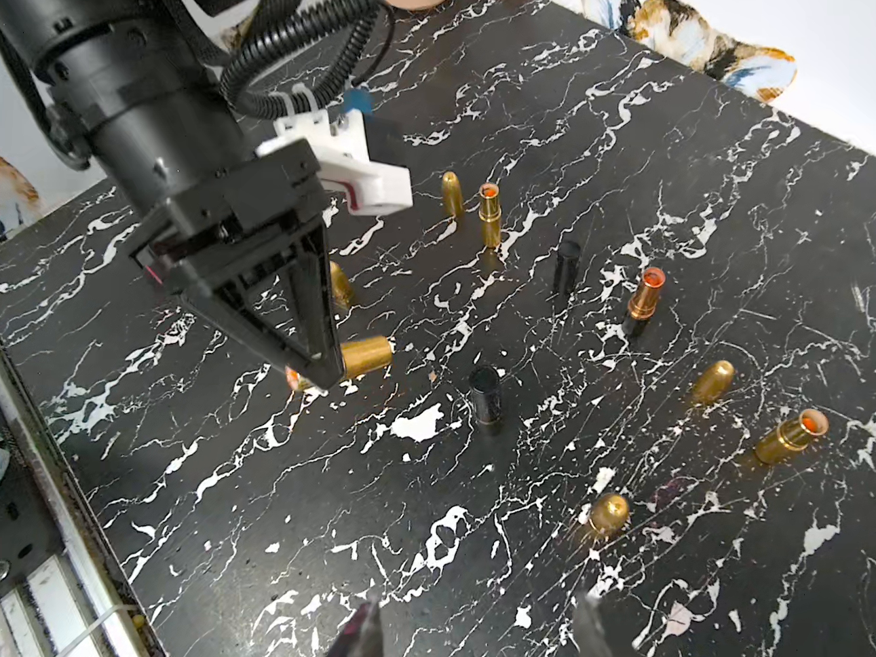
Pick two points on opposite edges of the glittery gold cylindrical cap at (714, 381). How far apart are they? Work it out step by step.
Actual span ≈ 4.2 cm
Opposite edges: (695, 403), (731, 363)
Span in the image = √((731 − 695)² + (403 − 363)²) = 54 px
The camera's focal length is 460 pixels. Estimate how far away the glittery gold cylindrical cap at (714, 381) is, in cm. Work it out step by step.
Depth = focal length × actual span ÷ span in the image = 460 × 4.2 ÷ 54 = 35.8 cm
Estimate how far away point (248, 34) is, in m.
0.176
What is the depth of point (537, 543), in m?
0.318
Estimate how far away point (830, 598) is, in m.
0.291
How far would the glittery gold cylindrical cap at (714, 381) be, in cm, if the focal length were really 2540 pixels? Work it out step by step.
Depth = focal length × actual span ÷ span in the image = 2540 × 4.2 ÷ 54 = 197.6 cm
